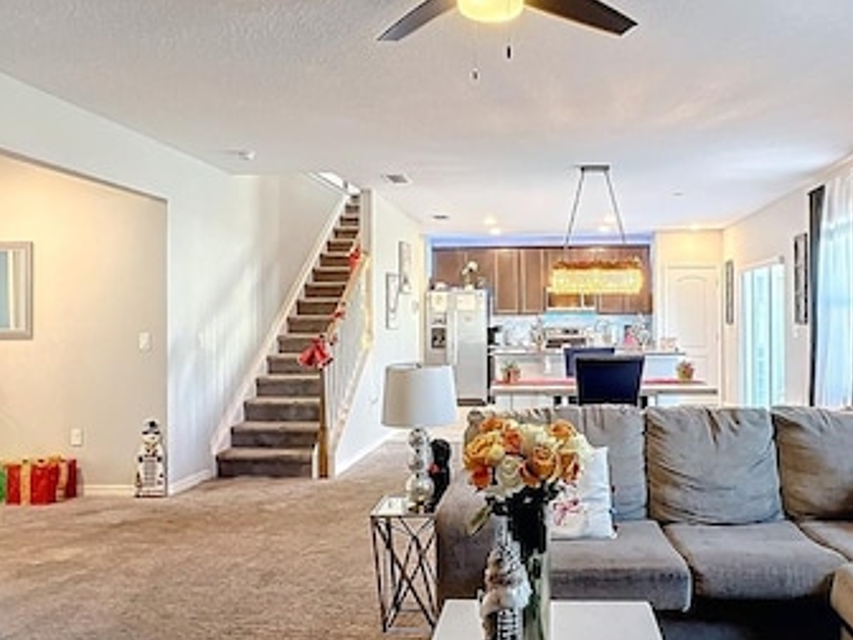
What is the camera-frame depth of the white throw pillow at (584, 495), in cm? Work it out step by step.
Edge pixels: (587, 445), (587, 539)
Real size across the view ~ 37.8 cm
Apparent size = 539 - 445 = 94 px
Focal length ~ 800 px
Depth = focal length * real size / apparent size = 800 * 37.8 / 94 = 321.7 cm
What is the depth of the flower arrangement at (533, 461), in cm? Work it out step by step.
Edge pixels: (461, 451), (588, 451)
Real size across the view ~ 27.8 cm
Apparent size = 588 - 461 = 127 px
Depth = focal length * real size / apparent size = 800 * 27.8 / 127 = 175.1 cm
